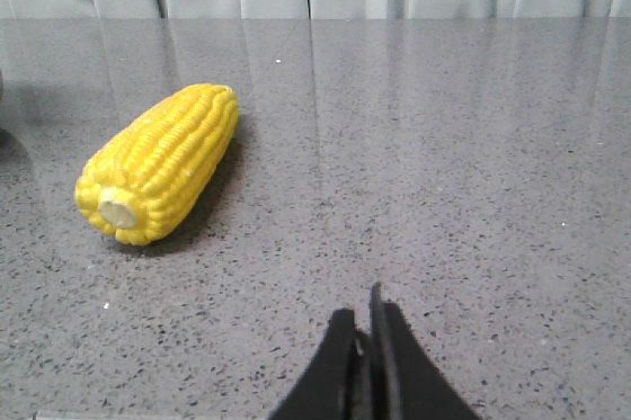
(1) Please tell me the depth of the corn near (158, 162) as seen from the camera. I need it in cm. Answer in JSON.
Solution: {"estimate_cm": 26.3}
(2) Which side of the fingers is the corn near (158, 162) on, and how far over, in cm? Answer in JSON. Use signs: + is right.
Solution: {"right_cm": -9.8}
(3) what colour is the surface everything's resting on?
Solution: speckled grey
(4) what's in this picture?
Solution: an ear of yellow corn lies on a speckled counter, with a dark gripper at the bottom and part of a dark object at the left edge.
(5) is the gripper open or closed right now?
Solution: looks closed
